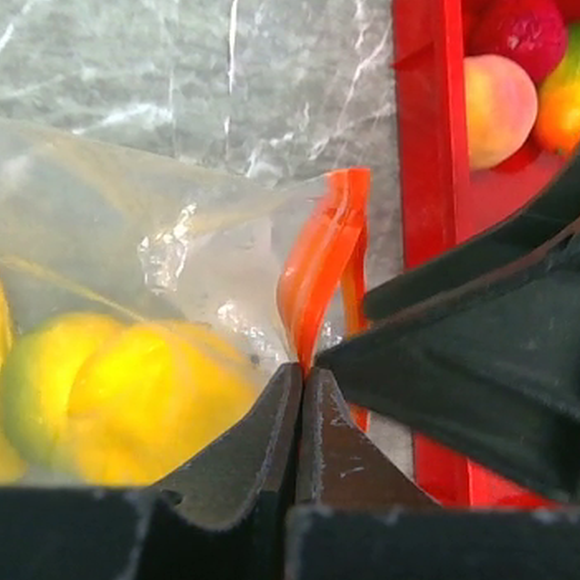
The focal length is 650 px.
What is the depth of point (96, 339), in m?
0.276
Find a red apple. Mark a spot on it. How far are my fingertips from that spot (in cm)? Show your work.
Where the fingertips would meet: pixel (308, 382), depth: about 14.9 cm
Red apple: pixel (527, 28), depth: about 44.3 cm
Ahead = object depth - fingertip depth = 44.3 - 14.9 = 29.4 cm
Right of the fingertips: about 13.9 cm
Down from the fingertips: about -20.8 cm
Distance = sqrt(ahead^2 + right^2 + down^2) = sqrt(29.4^2 + 13.9^2 + (-20.8)^2) = 38.6 cm
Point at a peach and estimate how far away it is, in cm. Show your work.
Position in the image: (499, 106)
Edges: (499, 56), (504, 160)
Apparent size = sqrt((504 - 499)^2 + (160 - 56)^2) = 104 px
Real size: about 6.7 cm
Distance = focal length * real size / apparent size = 650 * 6.7 / 104 = 41.9 cm
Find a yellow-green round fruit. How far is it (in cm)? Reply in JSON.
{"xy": [57, 384], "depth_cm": 26.7}
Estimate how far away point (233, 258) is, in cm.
38.6
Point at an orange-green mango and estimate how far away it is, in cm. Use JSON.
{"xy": [577, 78], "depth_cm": 47.5}
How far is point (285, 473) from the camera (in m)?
0.088
